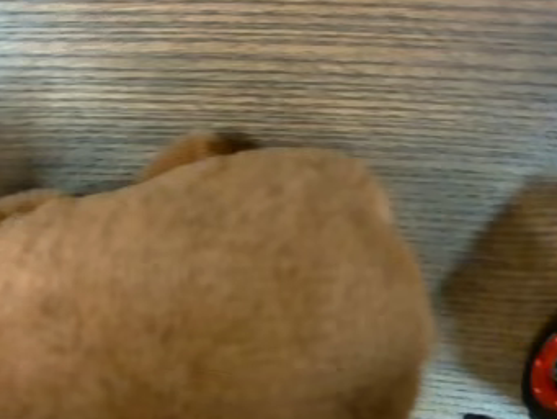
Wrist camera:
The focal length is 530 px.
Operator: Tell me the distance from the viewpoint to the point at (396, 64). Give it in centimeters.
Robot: 14.0
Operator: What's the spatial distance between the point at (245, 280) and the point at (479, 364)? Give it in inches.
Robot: 4.0
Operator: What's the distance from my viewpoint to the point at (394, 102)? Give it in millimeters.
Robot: 142
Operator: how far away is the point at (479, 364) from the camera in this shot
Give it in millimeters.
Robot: 155
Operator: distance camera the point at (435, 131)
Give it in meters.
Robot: 0.144
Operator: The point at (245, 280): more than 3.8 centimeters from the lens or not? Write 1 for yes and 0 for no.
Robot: 1
